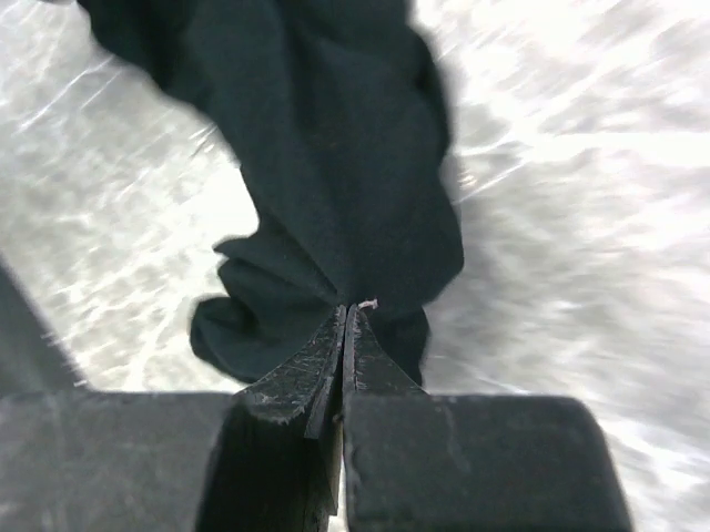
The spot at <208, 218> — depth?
The spot at <208, 218> has a depth from the camera of 376 millimeters.

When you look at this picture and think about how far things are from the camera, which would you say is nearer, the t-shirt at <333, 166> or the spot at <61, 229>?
Of the t-shirt at <333, 166> and the spot at <61, 229>, the lower depth value goes to the t-shirt at <333, 166>.

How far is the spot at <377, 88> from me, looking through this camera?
In camera coordinates, the spot at <377, 88> has a depth of 298 millimeters.

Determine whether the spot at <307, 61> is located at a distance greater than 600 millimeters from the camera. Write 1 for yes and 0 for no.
0

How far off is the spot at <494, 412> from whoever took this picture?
The distance between the lens and the spot at <494, 412> is 33 millimeters.

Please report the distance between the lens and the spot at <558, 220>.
The distance between the lens and the spot at <558, 220> is 285 millimeters.

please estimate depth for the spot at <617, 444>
The spot at <617, 444> appears at a camera distance of 272 millimeters.

